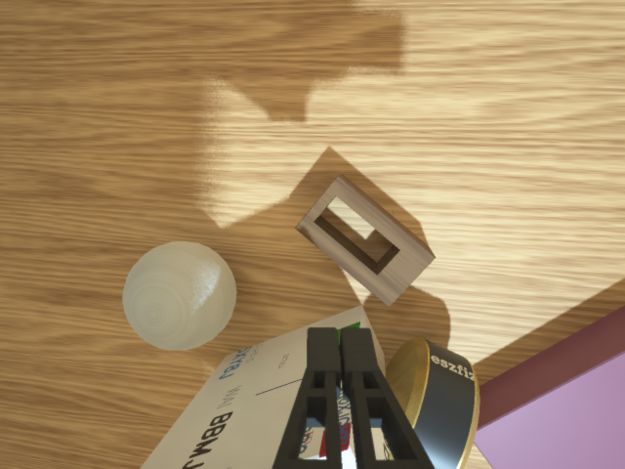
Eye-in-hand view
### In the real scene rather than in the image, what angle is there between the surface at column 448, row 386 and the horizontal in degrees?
57 degrees

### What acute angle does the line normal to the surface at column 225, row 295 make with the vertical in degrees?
75 degrees

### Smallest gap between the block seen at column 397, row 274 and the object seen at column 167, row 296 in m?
0.050 meters

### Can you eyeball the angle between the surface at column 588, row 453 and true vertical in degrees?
90 degrees

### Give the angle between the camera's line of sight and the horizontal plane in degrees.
77 degrees

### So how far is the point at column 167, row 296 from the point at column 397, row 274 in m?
0.128 meters

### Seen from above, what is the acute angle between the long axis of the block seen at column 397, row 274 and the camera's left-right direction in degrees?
39 degrees

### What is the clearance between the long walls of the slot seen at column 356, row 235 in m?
0.020 meters

